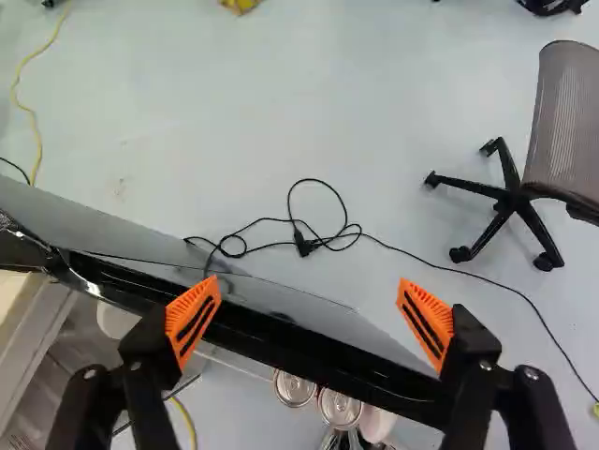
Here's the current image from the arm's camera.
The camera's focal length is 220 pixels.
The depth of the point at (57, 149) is 50.4 inches.
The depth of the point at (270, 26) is 54.8 inches.
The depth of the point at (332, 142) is 46.1 inches.
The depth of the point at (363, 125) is 46.4 inches.
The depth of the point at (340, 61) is 50.6 inches.
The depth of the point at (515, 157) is 42.9 inches.
